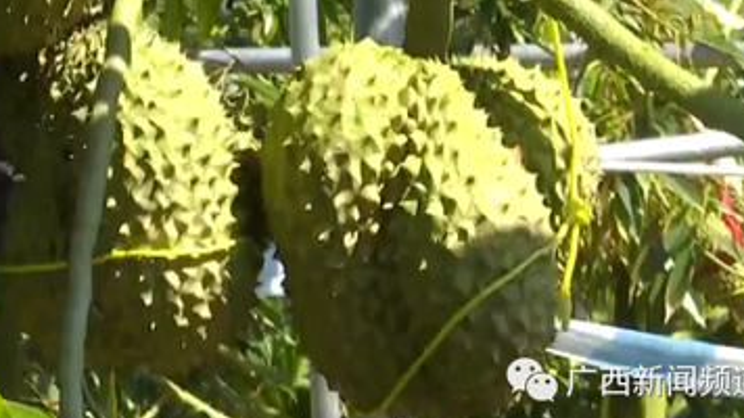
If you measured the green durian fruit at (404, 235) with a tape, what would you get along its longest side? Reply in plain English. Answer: I'd guess 0.25 metres.
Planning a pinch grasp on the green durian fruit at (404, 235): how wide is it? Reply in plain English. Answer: Maybe 0.17 metres.
